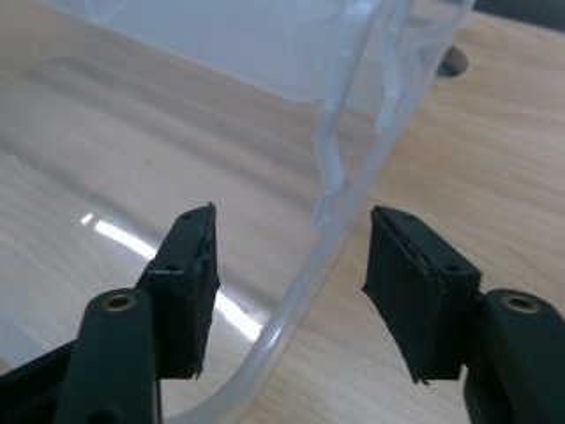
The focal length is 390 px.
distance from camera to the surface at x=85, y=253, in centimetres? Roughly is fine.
23
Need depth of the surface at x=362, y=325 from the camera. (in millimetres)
206
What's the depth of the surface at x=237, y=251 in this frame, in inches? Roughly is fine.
9
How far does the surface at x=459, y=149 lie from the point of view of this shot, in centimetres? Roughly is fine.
27
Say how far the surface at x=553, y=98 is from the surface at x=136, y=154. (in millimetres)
316
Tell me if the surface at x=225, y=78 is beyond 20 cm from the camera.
yes
